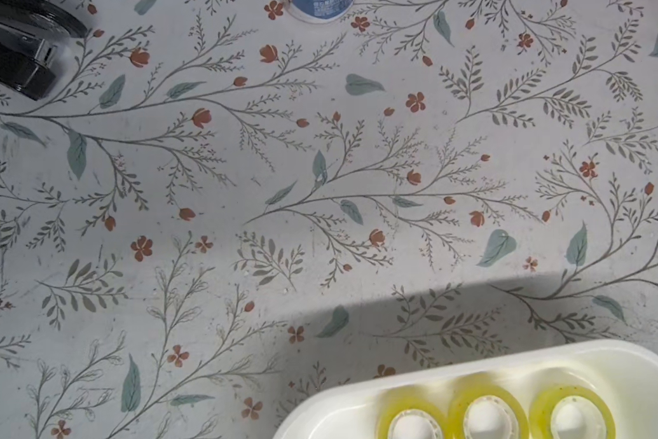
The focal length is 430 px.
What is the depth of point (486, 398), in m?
0.28
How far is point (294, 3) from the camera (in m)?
0.35
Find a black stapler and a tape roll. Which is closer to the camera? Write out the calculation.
Black stapler: pixel (0, 28), depth ≈ 33.3 cm
Tape roll: pixel (569, 413), depth ≈ 29.1 cm
Comparison: 29.1 < 33.3
Answer: tape roll
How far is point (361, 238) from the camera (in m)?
0.32
